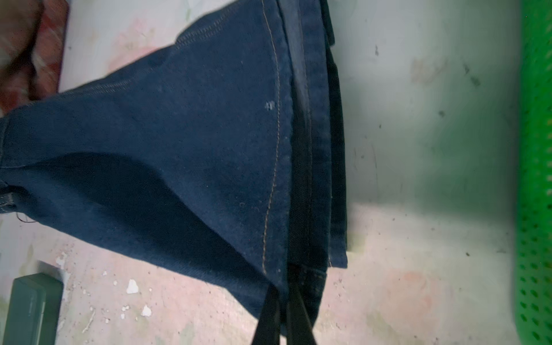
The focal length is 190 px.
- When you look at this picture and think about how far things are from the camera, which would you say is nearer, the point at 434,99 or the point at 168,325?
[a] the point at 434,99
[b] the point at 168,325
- a
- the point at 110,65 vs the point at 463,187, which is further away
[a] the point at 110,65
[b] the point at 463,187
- a
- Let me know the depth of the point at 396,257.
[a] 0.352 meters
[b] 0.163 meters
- b
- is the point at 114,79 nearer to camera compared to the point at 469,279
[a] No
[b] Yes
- a
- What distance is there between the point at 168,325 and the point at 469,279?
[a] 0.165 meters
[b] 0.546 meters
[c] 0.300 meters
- c
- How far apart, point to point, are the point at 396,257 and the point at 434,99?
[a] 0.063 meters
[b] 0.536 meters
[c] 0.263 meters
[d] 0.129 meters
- d
